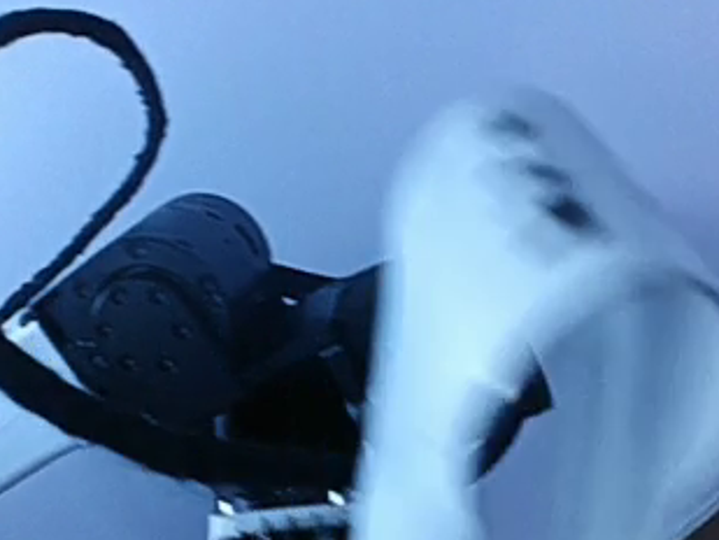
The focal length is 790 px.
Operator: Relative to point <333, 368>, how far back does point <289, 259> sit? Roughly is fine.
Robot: 29 cm behind.
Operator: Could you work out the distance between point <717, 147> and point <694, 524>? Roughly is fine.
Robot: approx 31 cm
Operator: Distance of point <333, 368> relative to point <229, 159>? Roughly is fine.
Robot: About 31 cm.
